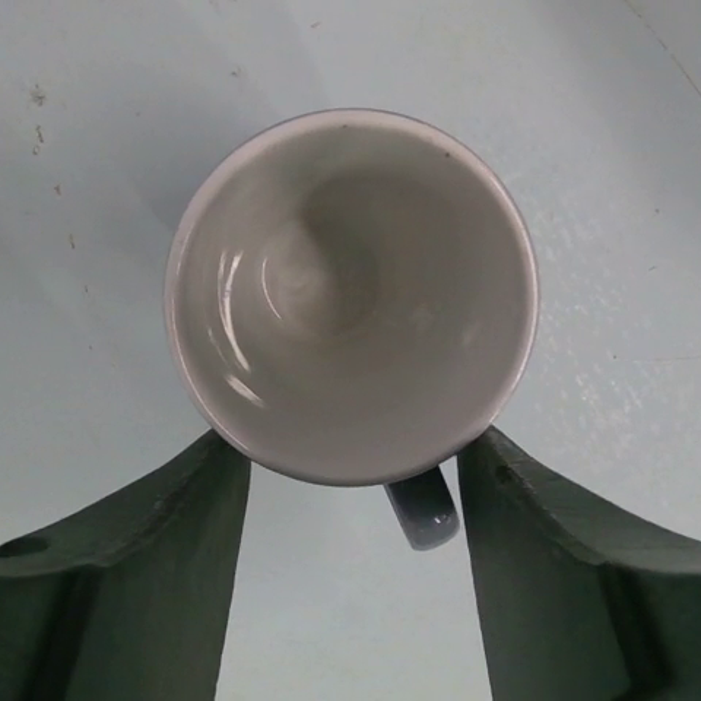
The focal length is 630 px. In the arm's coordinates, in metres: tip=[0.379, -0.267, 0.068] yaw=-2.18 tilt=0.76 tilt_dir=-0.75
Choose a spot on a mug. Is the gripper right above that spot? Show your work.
Mug: pixel (349, 295)
Going straight down, the gripper lands at: (354, 431)
Error right in the picture ≈ -0.002 m
Error up in the picture ≈ 0.032 m
Picture right, in the arm's axes = (cos(yaw), sin(yaw)) = (cos(-2.18), sin(-2.18)) = (-0.572, -0.820)
Picture up, in the arm's axes = (-sin(yaw), cos(yaw)) = (0.820, -0.572)
Move = error right · picture right + error up · picture up = -0.002 · (-0.572, -0.820) + 0.032 · (0.820, -0.572) = (0.027, -0.017) m
Target = tip + move = (0.379, -0.267) + (0.027, -0.017) = (0.406, -0.284) m
Length of the move = √(0.027² + (-0.017)²) = 0.032 m
Lined up (within 0.02 m)? 0.032 ≥ 0.02, so no
